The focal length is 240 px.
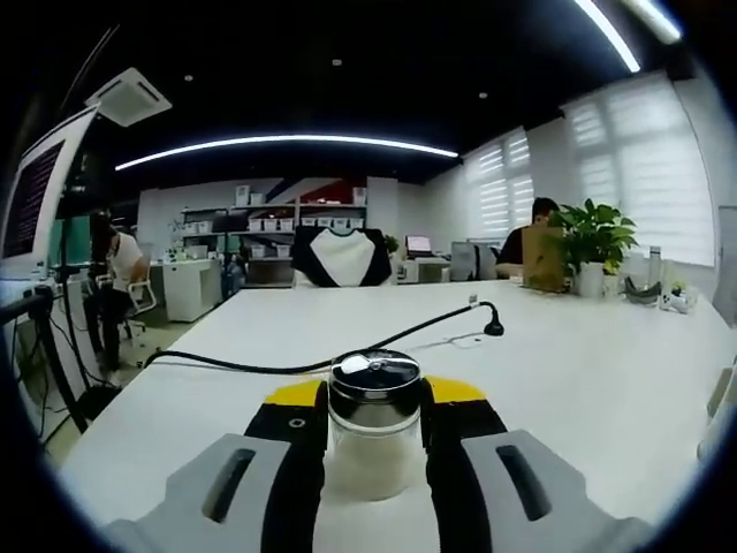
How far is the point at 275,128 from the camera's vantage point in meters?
3.02

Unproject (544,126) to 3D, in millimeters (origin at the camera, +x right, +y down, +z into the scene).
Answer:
(2036, -1794, 2007)

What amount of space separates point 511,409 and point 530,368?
99mm

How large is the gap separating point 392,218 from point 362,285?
163.61 inches

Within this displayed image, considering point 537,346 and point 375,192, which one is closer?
point 537,346

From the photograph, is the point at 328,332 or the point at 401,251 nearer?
the point at 328,332

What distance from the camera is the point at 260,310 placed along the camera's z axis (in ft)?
1.71

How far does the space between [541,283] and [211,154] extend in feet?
17.92

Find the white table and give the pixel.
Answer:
[576, 370]

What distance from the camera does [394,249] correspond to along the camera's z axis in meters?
3.22

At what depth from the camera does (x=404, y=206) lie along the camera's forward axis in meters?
5.12

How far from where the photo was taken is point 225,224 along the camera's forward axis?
118.39 inches

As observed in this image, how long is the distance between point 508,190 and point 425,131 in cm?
162.9

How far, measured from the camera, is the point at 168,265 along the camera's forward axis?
215.3 centimetres

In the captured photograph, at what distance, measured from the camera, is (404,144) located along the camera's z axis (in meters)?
3.42

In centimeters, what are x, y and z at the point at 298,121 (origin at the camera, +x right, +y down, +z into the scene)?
(-115.9, -226.0, 295.8)

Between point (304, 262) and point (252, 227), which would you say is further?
point (252, 227)

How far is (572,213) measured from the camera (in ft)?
2.15

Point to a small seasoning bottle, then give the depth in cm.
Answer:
[373,424], 9.1 cm
